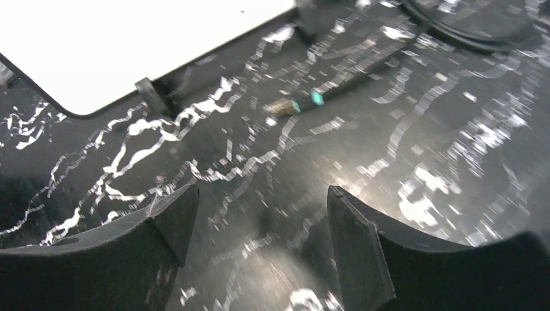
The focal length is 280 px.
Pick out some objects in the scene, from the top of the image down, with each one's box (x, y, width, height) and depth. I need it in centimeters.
white board: [0, 0, 294, 116], 22.2 cm
black cable: [401, 0, 135, 54], 22.4 cm

